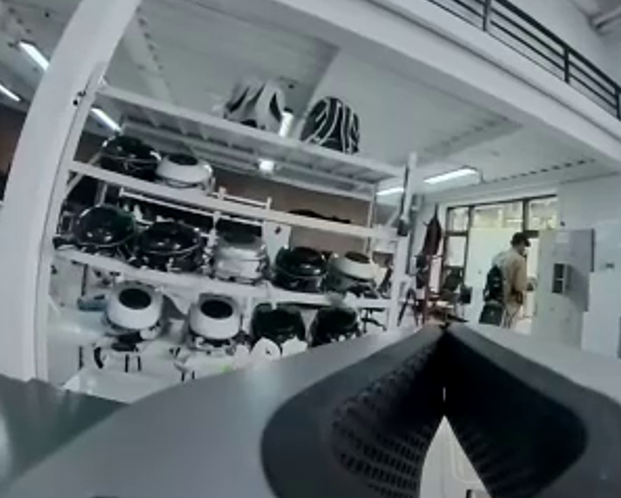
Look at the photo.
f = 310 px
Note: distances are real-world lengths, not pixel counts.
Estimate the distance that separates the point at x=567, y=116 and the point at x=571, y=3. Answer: about 2.39 metres
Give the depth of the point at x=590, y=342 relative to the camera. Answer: about 2.79 metres
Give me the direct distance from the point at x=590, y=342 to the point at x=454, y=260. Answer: about 3.36 metres
